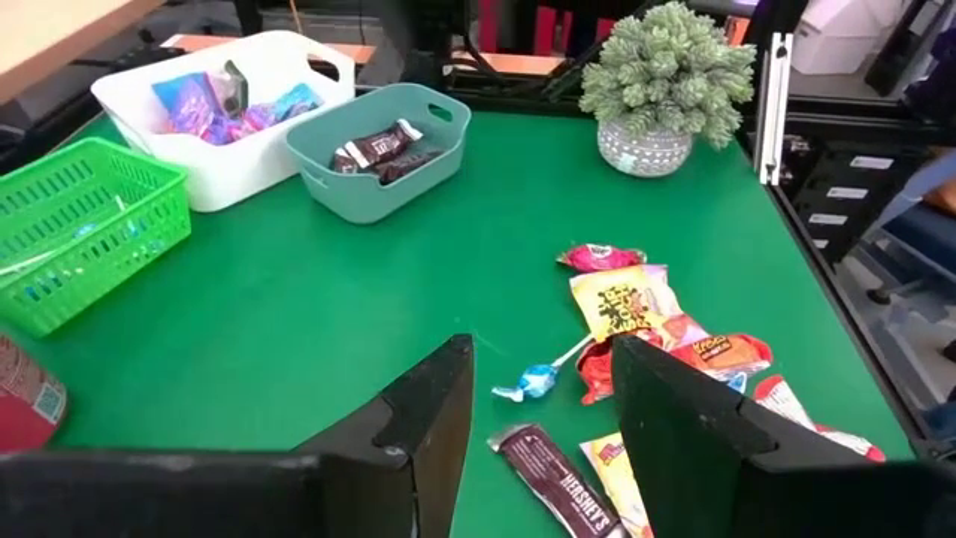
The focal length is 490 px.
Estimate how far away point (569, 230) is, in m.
0.420
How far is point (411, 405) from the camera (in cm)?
7.0
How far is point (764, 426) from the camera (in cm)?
6.4
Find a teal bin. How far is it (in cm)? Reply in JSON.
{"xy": [350, 193], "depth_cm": 38.3}
